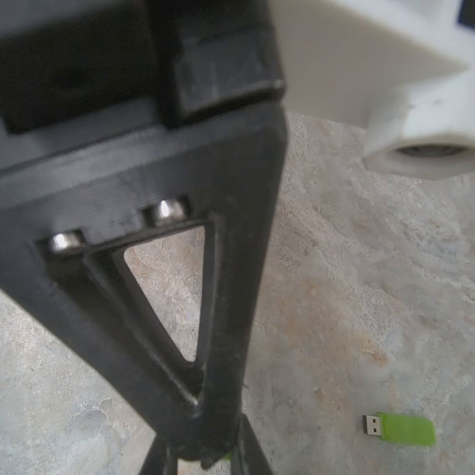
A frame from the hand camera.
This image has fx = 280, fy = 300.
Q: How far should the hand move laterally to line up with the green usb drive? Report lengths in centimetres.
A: 15.2 centimetres right
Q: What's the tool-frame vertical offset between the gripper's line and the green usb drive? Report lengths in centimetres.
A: 11.0 centimetres down
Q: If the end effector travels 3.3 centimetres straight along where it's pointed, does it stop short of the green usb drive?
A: yes
